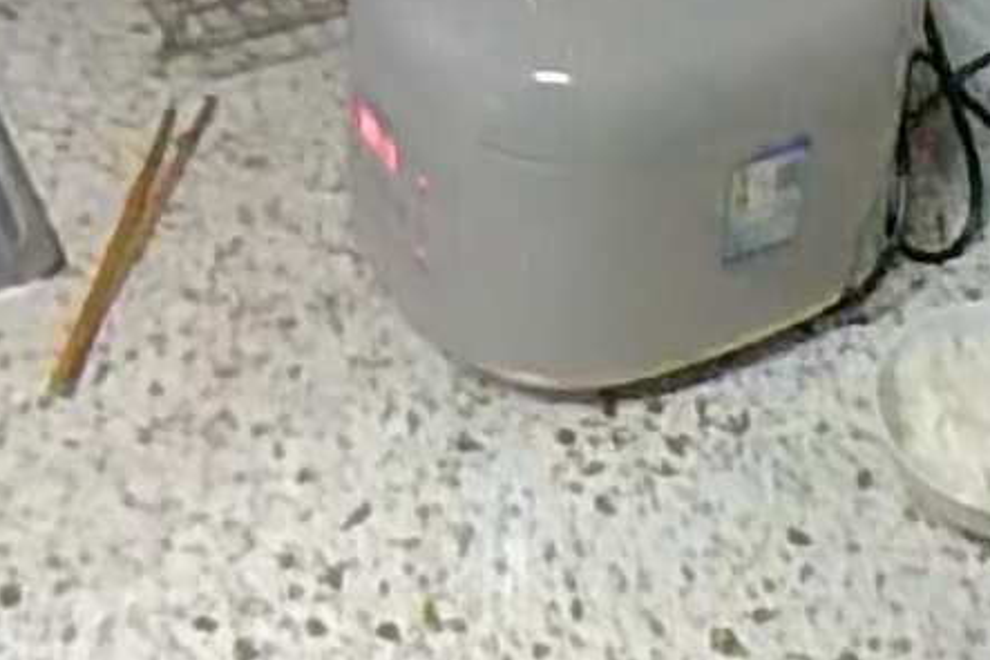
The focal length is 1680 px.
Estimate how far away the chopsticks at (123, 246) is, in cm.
90.8
